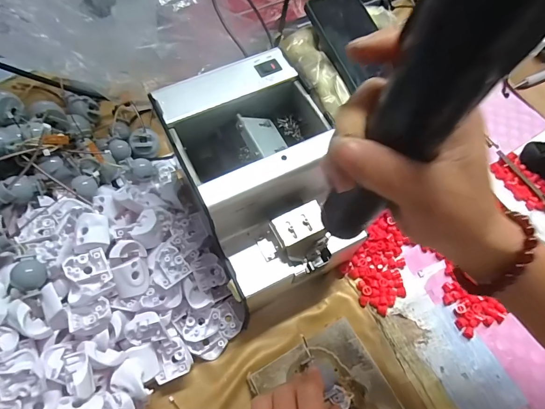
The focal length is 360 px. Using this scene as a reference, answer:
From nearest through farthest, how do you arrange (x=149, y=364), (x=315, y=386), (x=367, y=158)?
(x=367, y=158) → (x=315, y=386) → (x=149, y=364)

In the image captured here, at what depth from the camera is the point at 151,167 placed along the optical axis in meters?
0.41

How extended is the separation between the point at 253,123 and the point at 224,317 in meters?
0.19

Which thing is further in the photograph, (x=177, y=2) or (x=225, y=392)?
(x=177, y=2)

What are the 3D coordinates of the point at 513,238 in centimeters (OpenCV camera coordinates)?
(13.1, 1.9, 19.6)

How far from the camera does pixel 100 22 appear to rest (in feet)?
1.43

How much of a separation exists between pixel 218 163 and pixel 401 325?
253mm

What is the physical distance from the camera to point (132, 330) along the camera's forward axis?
0.30m

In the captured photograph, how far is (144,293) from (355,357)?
20.0cm

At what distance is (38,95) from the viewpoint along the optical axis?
1.657ft

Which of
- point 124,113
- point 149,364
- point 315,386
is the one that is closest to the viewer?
point 315,386

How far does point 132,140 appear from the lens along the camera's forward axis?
1.410ft

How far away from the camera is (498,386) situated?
34.3cm

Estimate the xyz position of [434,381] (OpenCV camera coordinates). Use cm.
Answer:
(15.4, 16.8, 34.2)

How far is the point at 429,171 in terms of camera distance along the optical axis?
0.16 metres

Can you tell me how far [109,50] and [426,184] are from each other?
39.4 centimetres

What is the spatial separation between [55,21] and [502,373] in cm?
60.0

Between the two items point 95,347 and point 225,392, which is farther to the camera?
point 225,392

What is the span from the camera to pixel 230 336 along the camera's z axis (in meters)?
0.35

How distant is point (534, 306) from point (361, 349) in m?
0.15

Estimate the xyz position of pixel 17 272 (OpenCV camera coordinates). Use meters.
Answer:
(-0.203, 0.054, 0.286)

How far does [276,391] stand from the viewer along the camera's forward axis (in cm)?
27.3
